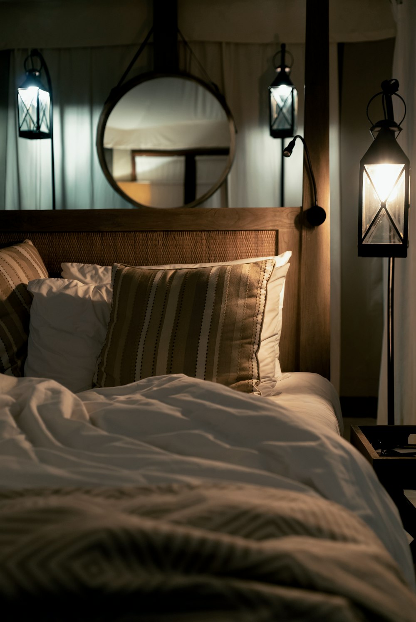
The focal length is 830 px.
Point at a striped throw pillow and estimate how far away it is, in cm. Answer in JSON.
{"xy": [185, 325], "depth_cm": 235.6}
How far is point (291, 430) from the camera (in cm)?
185.6
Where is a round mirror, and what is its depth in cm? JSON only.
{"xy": [165, 141], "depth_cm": 343.7}
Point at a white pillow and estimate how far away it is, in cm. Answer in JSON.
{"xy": [268, 316], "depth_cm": 250.6}
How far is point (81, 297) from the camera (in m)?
2.554
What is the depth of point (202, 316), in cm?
236.2
